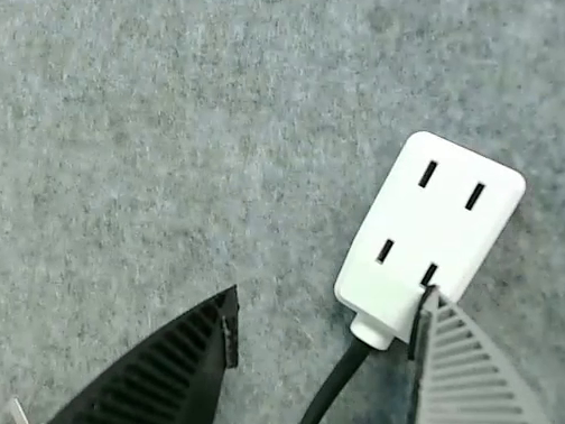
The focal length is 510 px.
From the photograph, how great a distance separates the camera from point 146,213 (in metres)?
0.165

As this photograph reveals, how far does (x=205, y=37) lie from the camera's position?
0.161 metres

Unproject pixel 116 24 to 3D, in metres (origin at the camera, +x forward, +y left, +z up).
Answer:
(0.175, 0.057, 0.065)

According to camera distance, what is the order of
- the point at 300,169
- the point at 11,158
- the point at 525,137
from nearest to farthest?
the point at 525,137, the point at 300,169, the point at 11,158

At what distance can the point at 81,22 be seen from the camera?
18.2 centimetres

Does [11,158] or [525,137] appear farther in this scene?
[11,158]

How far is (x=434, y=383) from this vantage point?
0.296ft

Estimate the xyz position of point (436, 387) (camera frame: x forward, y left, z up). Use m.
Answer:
(0.089, -0.027, -0.031)

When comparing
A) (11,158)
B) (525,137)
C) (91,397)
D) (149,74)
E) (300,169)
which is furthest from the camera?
(11,158)

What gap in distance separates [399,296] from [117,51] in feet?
0.407

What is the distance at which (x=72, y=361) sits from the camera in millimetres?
172

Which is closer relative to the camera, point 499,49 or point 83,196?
point 499,49

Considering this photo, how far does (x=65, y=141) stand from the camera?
0.181m

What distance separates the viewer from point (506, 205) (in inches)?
4.73

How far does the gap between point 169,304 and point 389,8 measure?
0.350ft

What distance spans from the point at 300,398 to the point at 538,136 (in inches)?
3.52

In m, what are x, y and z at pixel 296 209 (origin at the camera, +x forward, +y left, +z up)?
(0.144, -0.004, 0.001)

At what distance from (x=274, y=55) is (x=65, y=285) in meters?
0.107

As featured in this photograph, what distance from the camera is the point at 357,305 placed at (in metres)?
0.132

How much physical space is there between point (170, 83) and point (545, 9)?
0.106 m

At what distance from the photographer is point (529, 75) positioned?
0.406 ft

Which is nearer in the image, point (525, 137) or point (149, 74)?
point (525, 137)

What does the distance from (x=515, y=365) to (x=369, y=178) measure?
57mm
